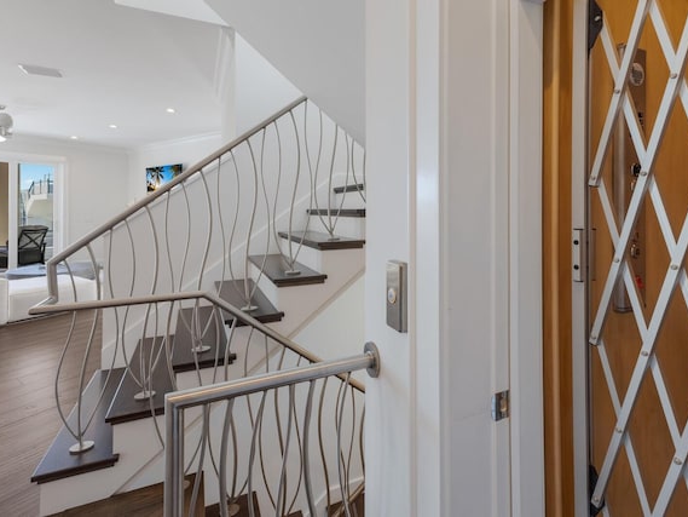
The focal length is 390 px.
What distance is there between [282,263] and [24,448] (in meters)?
1.78

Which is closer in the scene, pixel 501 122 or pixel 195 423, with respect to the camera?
pixel 501 122

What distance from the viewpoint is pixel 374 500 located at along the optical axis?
740 mm

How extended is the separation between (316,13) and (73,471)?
2.20m

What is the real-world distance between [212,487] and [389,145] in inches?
103

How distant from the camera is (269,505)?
296 cm

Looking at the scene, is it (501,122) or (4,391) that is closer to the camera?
(501,122)

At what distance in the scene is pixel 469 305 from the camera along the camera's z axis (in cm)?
60

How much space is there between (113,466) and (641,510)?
208 centimetres

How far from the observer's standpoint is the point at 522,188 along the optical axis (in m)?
0.63

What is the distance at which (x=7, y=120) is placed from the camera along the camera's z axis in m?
4.75

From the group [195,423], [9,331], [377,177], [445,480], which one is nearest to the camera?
[445,480]

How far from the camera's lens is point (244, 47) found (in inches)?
119

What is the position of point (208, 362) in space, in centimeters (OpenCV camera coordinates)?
(-72, 55, 210)

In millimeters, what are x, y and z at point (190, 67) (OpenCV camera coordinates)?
(-1459, -1823, 3776)

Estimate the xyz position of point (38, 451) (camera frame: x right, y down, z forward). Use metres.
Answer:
(-1.67, 1.05, 2.19)

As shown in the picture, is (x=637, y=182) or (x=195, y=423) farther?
(x=195, y=423)

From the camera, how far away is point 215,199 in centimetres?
305

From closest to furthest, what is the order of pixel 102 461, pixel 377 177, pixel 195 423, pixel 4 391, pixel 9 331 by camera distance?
pixel 377 177 < pixel 102 461 < pixel 195 423 < pixel 4 391 < pixel 9 331

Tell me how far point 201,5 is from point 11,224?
6238 millimetres

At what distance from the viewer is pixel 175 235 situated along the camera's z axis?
2.93 meters

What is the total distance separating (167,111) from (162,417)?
4479mm

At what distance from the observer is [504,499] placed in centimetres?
63
